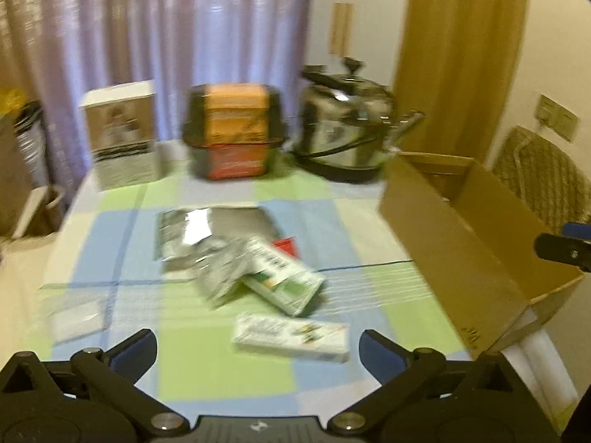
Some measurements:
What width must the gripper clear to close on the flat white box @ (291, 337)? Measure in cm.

4.1 centimeters

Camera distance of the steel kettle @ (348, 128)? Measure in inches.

21.4 inches

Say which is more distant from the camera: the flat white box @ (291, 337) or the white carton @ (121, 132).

The white carton

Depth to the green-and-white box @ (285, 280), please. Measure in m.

0.373 meters

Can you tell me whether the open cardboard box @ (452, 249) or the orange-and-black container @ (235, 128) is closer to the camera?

The open cardboard box

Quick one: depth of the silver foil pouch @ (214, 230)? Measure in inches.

16.4 inches

